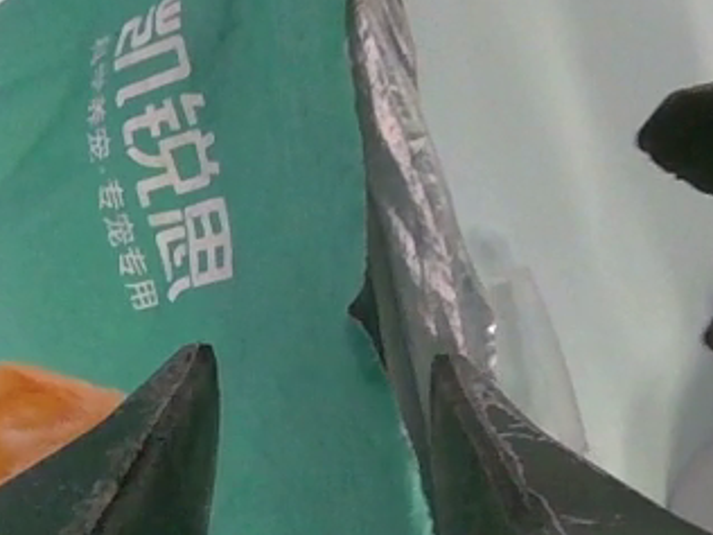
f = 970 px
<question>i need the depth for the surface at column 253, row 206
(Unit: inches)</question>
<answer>About 7.0 inches.</answer>
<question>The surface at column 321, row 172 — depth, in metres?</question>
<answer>About 0.166 metres.</answer>
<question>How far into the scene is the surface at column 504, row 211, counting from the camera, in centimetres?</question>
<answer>About 62.4 centimetres.</answer>
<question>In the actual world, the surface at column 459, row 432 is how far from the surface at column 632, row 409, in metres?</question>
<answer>About 0.565 metres.</answer>
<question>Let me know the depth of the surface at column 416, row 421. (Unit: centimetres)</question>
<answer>About 15.3 centimetres.</answer>
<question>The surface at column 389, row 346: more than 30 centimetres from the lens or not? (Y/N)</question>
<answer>N.</answer>
